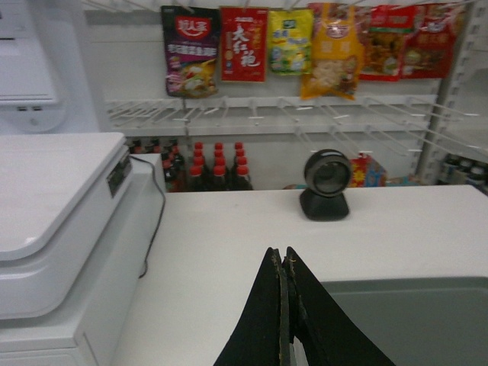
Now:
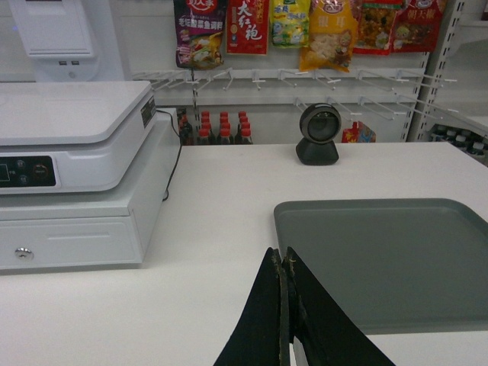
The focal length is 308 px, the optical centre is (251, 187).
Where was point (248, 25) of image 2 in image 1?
[245, 51]
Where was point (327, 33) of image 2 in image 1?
[331, 59]
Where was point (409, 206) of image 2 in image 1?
[440, 284]
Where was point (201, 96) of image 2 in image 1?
[194, 126]
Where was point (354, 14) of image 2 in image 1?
[361, 38]
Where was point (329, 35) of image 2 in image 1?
[332, 61]
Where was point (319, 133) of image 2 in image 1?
[326, 185]
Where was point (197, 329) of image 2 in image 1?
out of view
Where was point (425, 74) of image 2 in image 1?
[437, 103]
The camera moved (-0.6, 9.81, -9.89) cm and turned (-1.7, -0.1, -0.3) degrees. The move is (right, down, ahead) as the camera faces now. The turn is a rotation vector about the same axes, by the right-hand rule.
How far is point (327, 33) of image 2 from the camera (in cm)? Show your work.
In image 1: (331, 59)
Lens distortion: small
Without the rotation = (331, 59) rotated by (1.7, 0.1, 0.3) degrees = (333, 49)
Shift in y = 49 - 33 = 16 px
Pixels from centre = 49 - 187 = -138 px
Depth = (focal length * move down - pixels from centre * move ahead) / shift = (308 * 9.81 - (-138) * (-9.89)) / 16 = (3021.48 - 1364.82) / 16 = 1656.66 / 16 = 103.5 cm
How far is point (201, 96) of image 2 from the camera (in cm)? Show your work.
In image 1: (194, 126)
Lens distortion: small
Without the rotation = (194, 126) rotated by (1.7, 0.1, 0.3) degrees = (195, 116)
Shift in y = 116 - 96 = 20 px
Pixels from centre = 116 - 187 = -71 px
Depth = (focal length * move down - pixels from centre * move ahead) / shift = (308 * 9.81 - (-71) * (-9.89)) / 20 = (3021.48 - 702.19) / 20 = 2319.29 / 20 = 116.0 cm
